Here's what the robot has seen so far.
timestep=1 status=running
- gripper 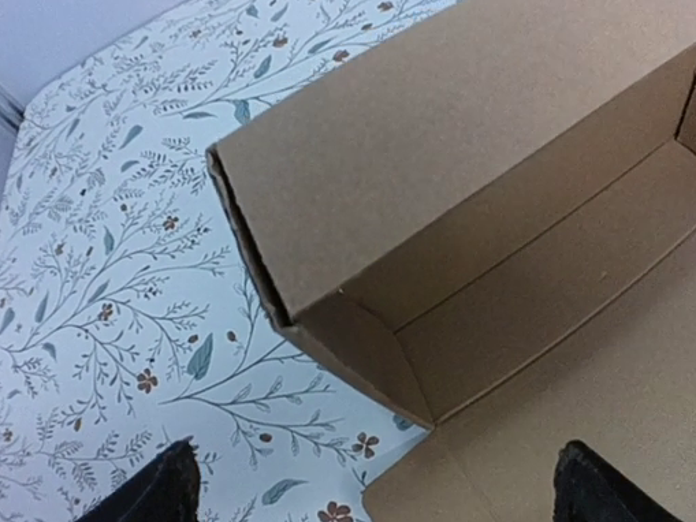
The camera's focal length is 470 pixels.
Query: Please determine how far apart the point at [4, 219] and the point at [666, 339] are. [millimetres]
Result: about 633 millimeters
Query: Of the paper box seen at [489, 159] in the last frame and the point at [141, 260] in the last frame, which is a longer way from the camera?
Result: the point at [141, 260] in the last frame
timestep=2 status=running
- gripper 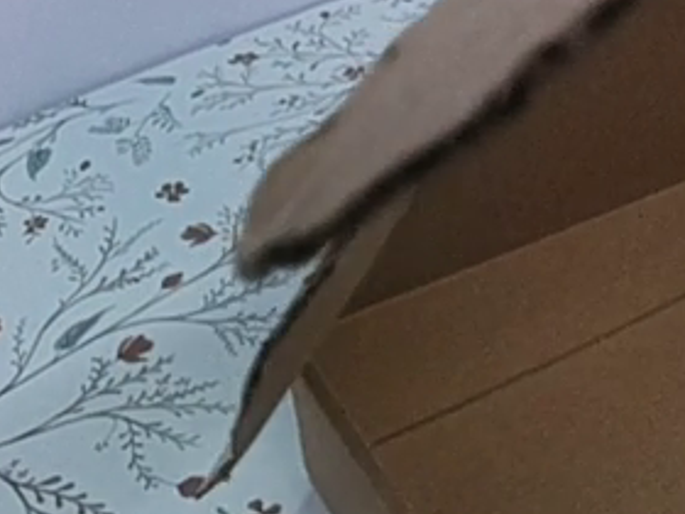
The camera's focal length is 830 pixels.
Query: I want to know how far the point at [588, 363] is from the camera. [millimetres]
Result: about 303 millimeters
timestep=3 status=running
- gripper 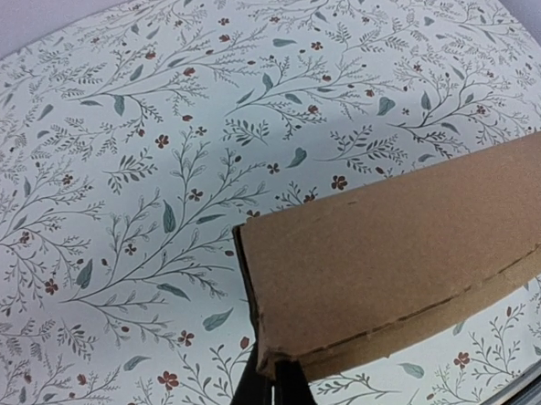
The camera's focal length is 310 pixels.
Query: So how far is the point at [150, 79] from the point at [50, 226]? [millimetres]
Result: about 221 millimeters
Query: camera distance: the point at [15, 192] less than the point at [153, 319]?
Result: no
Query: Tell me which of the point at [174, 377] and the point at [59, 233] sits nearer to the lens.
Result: the point at [174, 377]
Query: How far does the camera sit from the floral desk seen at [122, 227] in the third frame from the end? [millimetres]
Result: about 374 millimeters
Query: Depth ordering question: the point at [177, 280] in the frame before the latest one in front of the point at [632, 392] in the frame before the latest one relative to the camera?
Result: no
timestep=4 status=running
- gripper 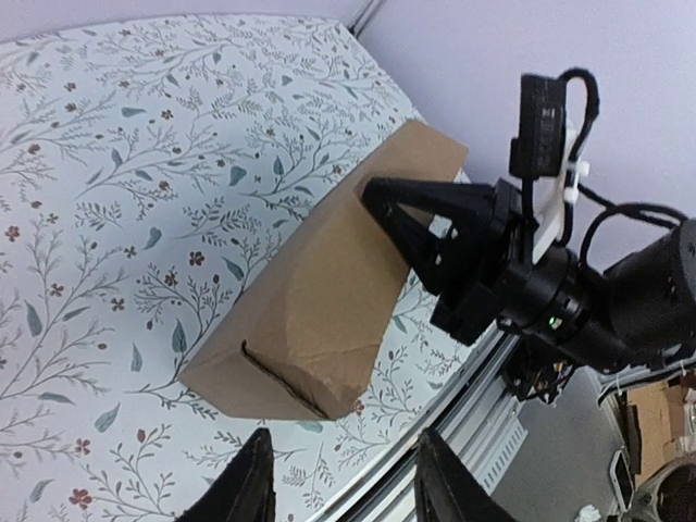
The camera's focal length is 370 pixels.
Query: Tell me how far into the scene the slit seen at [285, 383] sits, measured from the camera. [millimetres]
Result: about 169 millimeters
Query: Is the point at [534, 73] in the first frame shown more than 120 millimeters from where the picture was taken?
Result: no
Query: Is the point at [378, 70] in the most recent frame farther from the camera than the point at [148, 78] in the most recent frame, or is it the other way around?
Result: the point at [378, 70] in the most recent frame
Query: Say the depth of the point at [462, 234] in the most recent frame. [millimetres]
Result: about 197 millimeters
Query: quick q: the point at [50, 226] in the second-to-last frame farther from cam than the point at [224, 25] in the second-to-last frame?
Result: no
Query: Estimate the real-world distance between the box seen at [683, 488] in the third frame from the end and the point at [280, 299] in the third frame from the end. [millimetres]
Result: about 174 millimeters
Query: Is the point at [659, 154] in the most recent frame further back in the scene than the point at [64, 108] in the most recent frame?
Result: yes
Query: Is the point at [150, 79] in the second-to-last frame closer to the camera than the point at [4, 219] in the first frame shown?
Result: yes
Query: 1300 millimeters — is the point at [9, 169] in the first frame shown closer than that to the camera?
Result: yes
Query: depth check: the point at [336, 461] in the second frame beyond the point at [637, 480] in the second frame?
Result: no
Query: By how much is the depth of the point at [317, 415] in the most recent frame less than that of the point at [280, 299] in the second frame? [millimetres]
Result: 163 millimeters
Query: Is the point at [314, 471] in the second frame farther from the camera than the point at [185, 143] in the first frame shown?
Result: no
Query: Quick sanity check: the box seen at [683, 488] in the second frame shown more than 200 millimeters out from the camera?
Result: yes
